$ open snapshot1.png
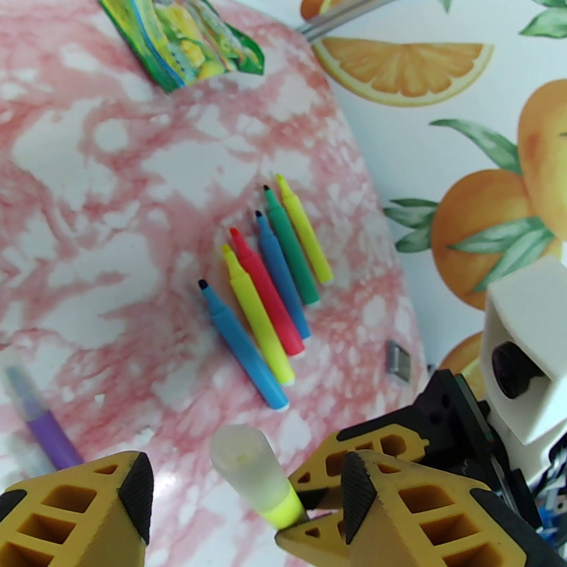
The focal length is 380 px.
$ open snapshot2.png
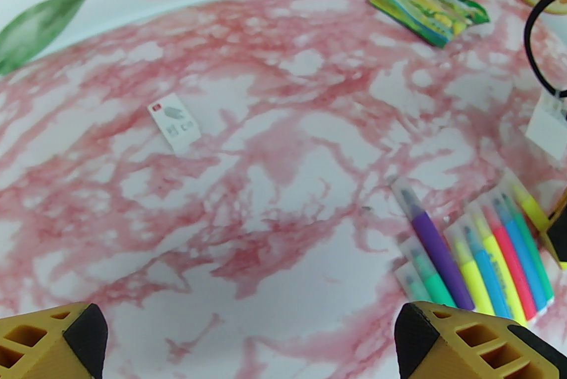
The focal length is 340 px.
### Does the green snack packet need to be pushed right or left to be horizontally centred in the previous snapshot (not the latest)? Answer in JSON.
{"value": "right"}

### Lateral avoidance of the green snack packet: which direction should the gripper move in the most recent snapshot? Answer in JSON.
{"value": "left"}

